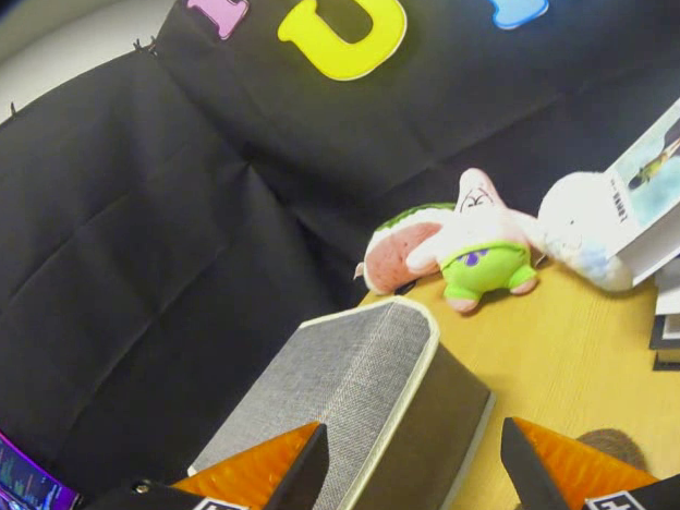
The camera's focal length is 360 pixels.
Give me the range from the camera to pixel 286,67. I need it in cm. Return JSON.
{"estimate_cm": 82.2}
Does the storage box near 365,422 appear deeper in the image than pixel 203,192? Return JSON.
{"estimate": false}
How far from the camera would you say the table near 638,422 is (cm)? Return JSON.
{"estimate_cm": 17.9}
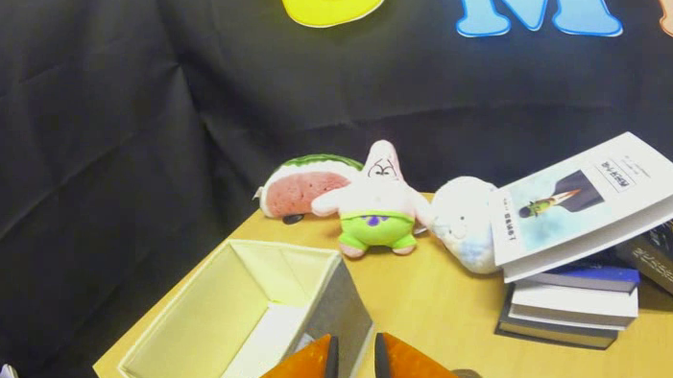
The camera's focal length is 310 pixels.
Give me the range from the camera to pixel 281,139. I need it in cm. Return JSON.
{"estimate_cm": 92.7}
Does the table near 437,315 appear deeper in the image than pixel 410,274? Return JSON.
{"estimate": false}
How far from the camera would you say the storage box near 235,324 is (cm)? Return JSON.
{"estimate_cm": 41.8}
